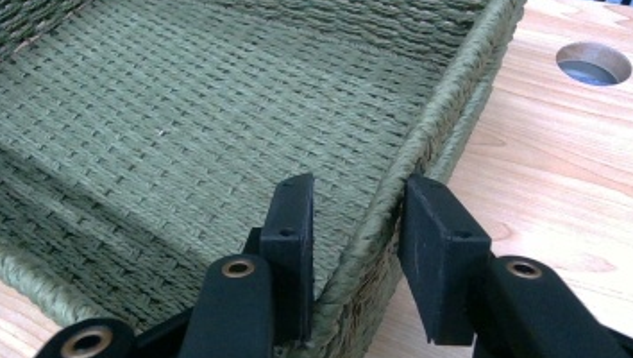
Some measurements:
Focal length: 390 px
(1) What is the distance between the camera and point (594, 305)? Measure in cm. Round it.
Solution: about 18 centimetres
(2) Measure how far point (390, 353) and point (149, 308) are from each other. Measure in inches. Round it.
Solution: about 5 inches
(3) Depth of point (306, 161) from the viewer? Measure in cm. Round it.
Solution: about 24 centimetres
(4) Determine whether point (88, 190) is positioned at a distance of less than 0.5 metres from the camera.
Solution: yes
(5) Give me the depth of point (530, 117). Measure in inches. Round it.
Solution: about 10 inches
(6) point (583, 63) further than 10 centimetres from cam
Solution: yes
